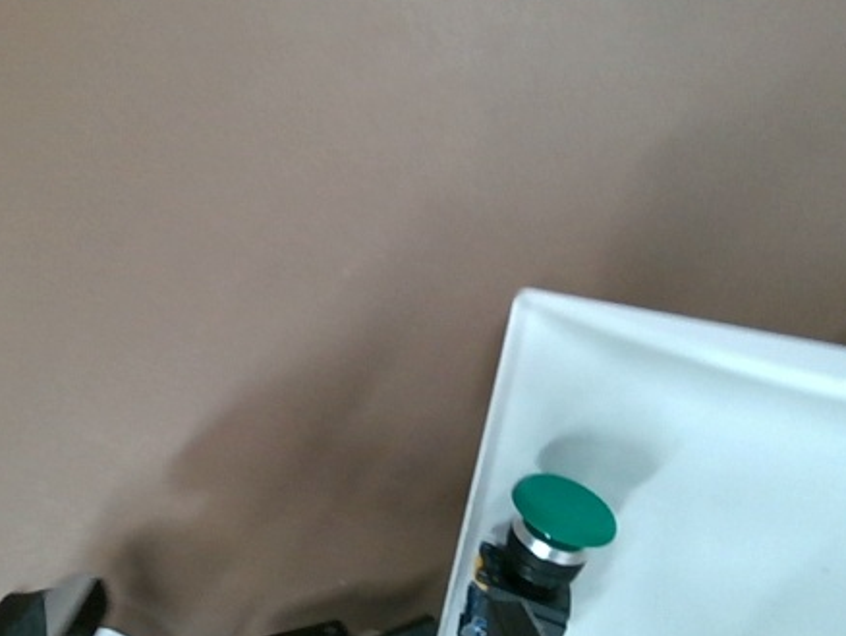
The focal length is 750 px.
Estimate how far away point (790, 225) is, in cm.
31.3
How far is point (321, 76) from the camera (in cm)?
33.9
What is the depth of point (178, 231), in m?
0.379
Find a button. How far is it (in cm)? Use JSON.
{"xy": [547, 534], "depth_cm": 26.0}
